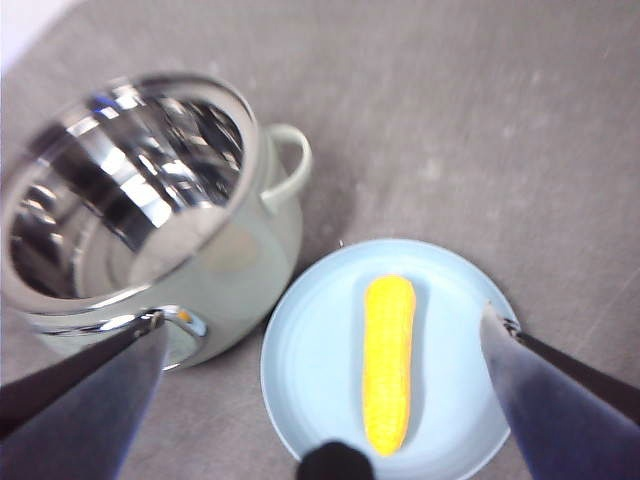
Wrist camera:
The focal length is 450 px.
Input: Lining up with the plate at (312, 347) — what's the left/right and up/down move for the gripper? Use cm. Leave out the unit. Use signs: + is right and down.
Output: [-1.2, 14.9]
Input: Are my finger tips less than 10 centimetres off from the corn at (390, 297)?
Output: no
Input: In this picture, how far from the camera is the plate at (312, 347)? Use cm. Leave out the unit.
Output: 37.7
